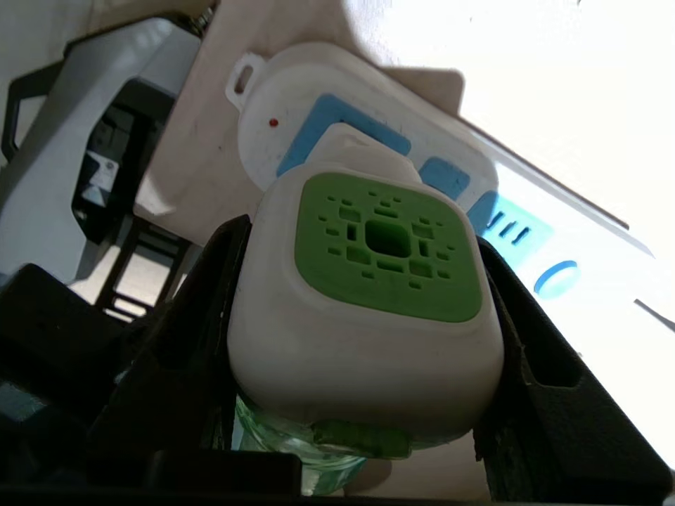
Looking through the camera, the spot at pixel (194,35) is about 61.6 centimetres away.
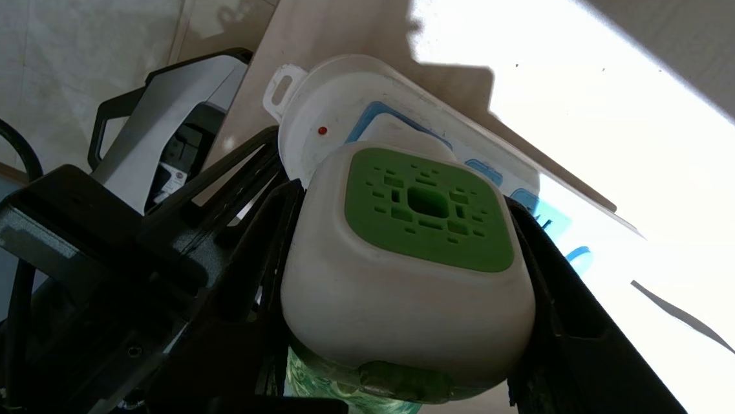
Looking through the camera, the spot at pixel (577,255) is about 20.6 centimetres away.
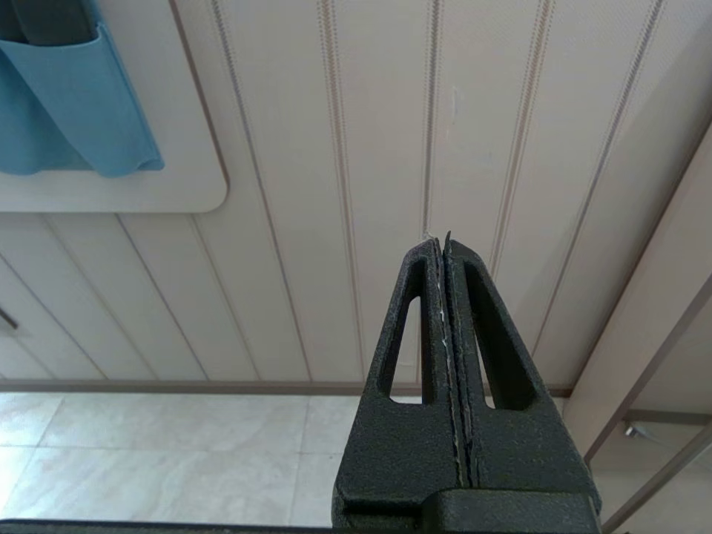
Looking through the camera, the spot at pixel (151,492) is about 104.5 centimetres away.
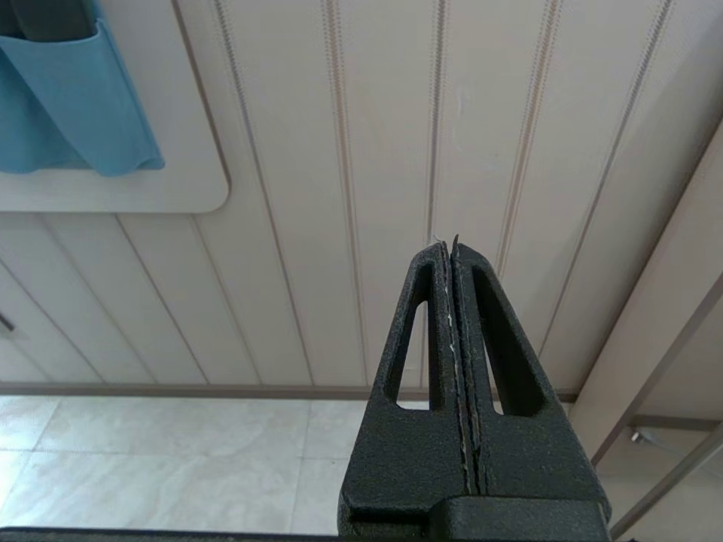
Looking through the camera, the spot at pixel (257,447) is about 108.8 centimetres away.
